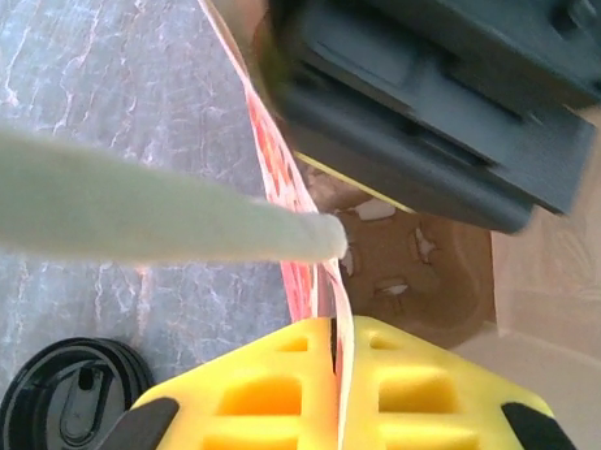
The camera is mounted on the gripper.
remaining stroke from fingertips to the brown moulded tray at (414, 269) ... 184 millimetres
sideways offset of the brown moulded tray from fingertips ... 47 millimetres to the right
